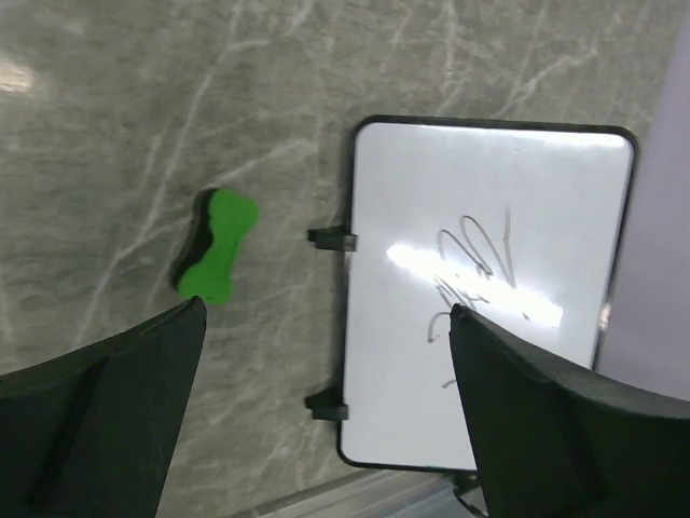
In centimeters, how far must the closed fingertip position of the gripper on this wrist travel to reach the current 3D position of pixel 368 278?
18.3

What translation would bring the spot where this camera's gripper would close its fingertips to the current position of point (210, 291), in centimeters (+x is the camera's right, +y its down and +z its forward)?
(-8.0, 0.2, 12.3)

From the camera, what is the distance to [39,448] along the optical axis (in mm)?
70

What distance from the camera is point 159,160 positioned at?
0.253 m

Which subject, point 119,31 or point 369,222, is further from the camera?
point 369,222

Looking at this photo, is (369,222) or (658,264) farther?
(658,264)

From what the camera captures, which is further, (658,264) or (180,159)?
(658,264)

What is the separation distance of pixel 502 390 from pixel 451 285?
0.238 metres

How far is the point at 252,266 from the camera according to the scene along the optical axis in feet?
1.010

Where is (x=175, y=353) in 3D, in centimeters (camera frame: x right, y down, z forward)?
(-4.9, 2.7, 12.3)

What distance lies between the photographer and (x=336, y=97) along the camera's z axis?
31.7 centimetres

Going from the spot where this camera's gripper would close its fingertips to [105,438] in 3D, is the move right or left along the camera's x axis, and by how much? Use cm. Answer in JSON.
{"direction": "left", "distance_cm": 4.5}

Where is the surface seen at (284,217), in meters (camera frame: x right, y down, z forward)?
(-0.044, -0.033, 0.314)

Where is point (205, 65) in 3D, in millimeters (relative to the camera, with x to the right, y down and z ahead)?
(-84, -120, 256)

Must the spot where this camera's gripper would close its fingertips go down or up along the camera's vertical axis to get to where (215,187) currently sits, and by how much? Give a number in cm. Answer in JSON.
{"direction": "up", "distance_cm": 6.7}

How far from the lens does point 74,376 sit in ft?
0.269

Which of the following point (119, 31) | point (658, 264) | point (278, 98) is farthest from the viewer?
point (658, 264)

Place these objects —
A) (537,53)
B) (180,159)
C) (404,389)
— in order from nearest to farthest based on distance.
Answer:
(180,159) → (404,389) → (537,53)

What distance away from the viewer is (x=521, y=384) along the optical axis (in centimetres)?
8.7

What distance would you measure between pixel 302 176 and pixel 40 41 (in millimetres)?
168

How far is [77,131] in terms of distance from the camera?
0.738ft

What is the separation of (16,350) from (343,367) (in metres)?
0.221

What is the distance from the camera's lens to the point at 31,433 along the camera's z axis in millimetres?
68

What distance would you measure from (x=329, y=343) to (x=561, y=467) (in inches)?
12.05

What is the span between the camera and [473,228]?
319mm

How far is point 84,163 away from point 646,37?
73.2cm

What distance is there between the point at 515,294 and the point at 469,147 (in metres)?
0.120
